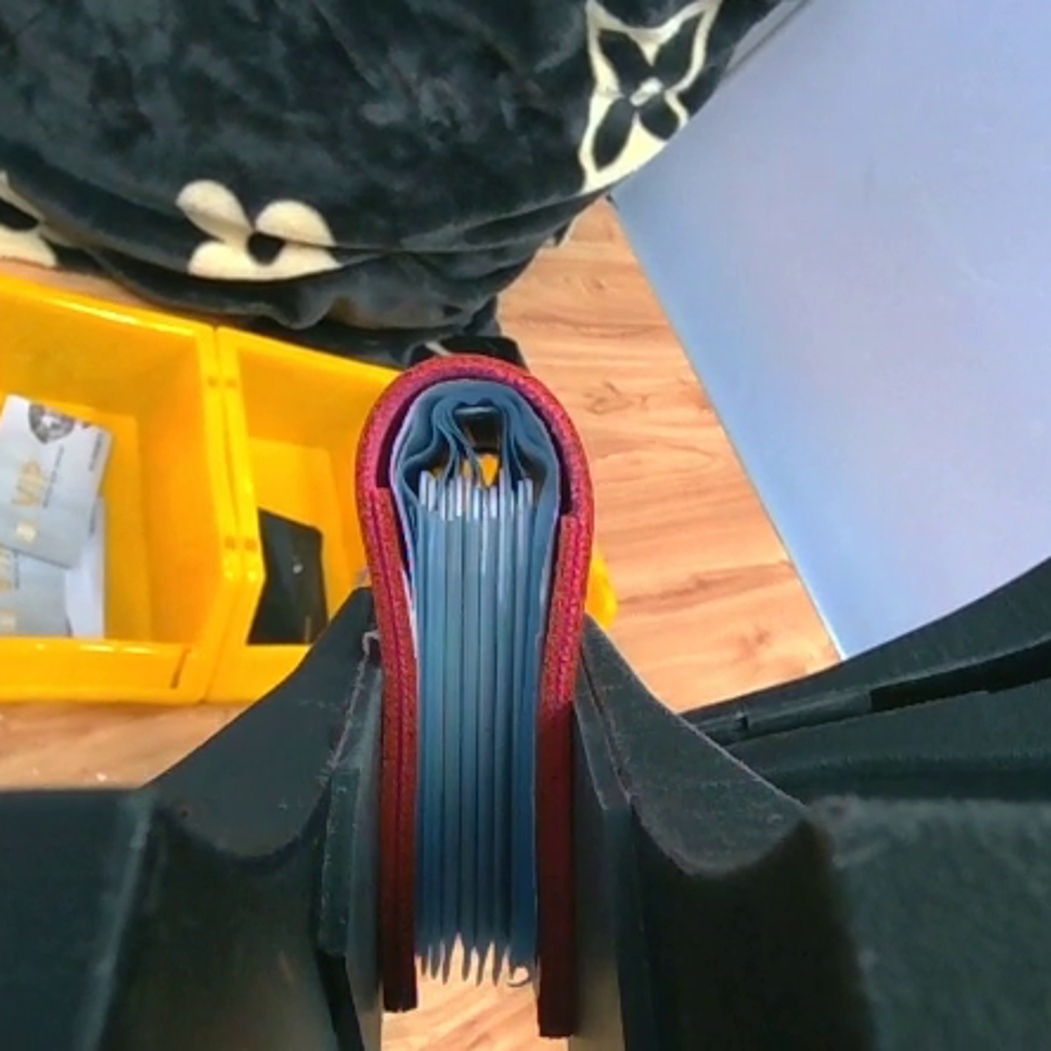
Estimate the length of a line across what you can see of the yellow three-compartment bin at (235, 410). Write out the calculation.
True span ≈ 18.6 cm
Edges: (108, 703), (165, 316)
Span in pixels = √((165 − 108)² + (703 − 316)²) = 391 px
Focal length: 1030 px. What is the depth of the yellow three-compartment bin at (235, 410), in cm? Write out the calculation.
Depth = focal length × true span / span in pixels = 1030 × 18.6 / 391 = 49.0 cm
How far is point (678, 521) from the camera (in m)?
0.83
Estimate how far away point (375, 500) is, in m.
0.11
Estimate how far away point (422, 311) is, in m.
0.62
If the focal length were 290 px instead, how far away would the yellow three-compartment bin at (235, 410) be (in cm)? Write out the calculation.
Depth = focal length × true span / span in pixels = 290 × 18.6 / 391 = 13.8 cm
